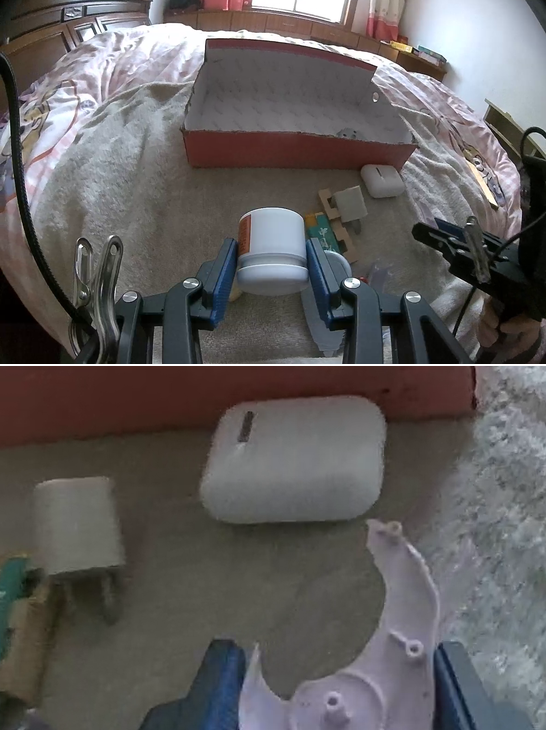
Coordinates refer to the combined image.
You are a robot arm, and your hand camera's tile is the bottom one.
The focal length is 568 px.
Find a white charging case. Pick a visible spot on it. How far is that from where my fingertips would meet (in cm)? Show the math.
Where the fingertips would meet: pixel (335, 667), depth ≈ 12.9 cm
White charging case: pixel (295, 472), depth ≈ 16.0 cm
Ahead = object depth - fingertip depth = 16.0 - 12.9 = 3.1 cm
Right of the fingertips ≈ -1.1 cm
Down from the fingertips ≈ -4.8 cm
Distance = sqrt(ahead^2 + right^2 + down^2) = sqrt(3.1^2 + (-1.1)^2 + (-4.8)^2) = 5.8 cm
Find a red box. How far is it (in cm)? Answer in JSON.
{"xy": [207, 379], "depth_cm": 18.2}
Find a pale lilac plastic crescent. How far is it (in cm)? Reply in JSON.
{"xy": [355, 713], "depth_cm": 11.3}
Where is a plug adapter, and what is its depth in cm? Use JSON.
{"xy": [80, 532], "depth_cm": 15.9}
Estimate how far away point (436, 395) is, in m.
0.176
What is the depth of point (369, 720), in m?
0.111
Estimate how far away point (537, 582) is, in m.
0.142
